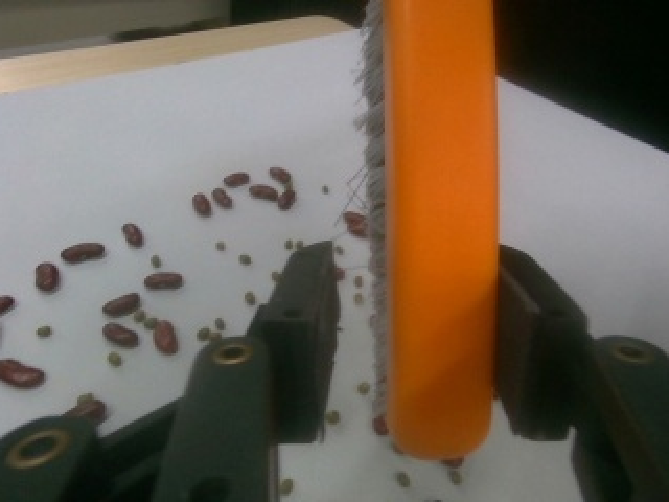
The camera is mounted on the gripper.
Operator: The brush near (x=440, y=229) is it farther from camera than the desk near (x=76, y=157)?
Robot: no
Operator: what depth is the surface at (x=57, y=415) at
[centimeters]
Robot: 16.7 centimeters
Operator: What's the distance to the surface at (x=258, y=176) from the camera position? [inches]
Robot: 11.2 inches
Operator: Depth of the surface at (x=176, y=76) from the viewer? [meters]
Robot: 0.365 meters
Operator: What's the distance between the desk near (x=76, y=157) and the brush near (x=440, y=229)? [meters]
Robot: 0.263 meters
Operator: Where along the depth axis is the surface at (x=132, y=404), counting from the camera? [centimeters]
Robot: 17.3 centimeters
